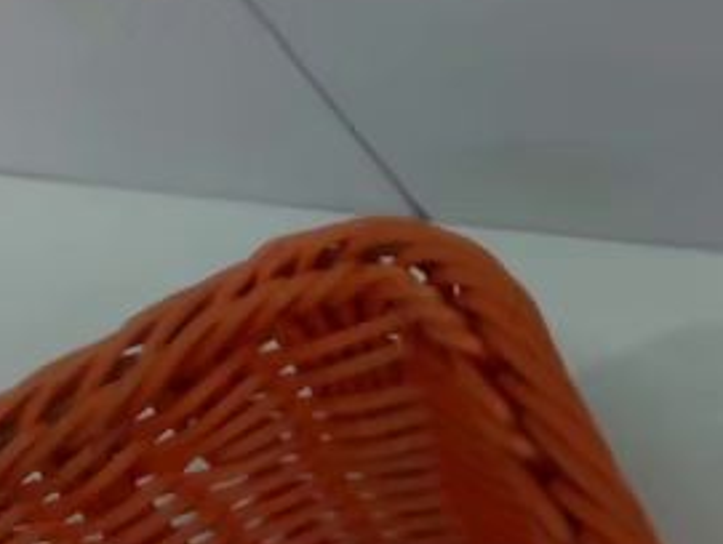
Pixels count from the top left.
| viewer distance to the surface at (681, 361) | 0.343 metres |
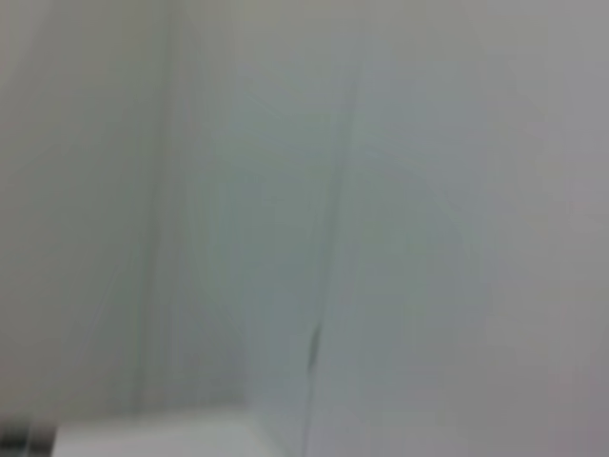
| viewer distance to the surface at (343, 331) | 0.516 metres |
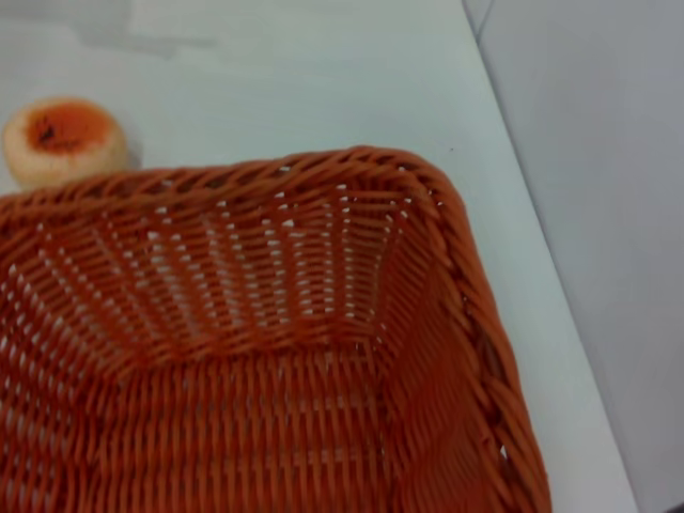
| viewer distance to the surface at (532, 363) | 0.378 metres |
